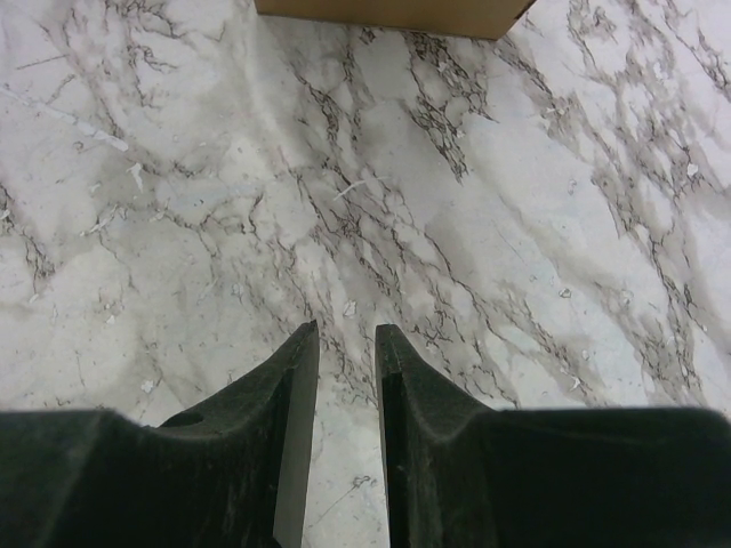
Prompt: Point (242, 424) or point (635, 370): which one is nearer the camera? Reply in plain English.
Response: Point (242, 424) is closest.

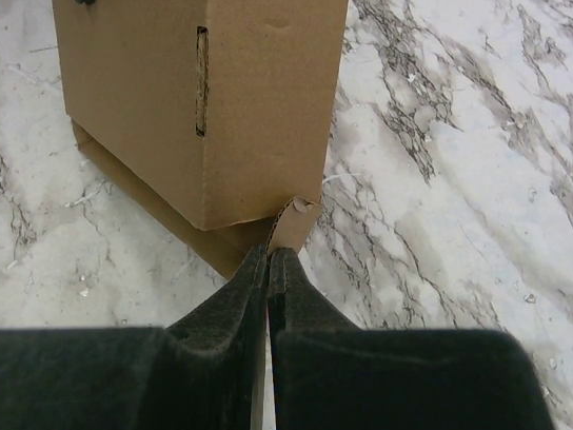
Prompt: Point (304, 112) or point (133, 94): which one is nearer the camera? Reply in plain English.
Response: Point (304, 112) is closest.

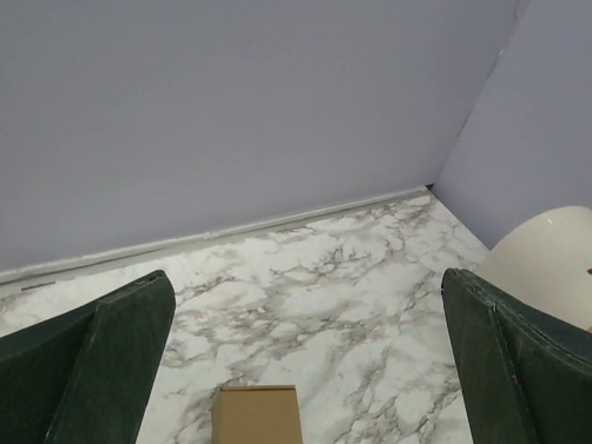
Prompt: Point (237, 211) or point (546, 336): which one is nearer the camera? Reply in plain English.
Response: Point (546, 336) is closest.

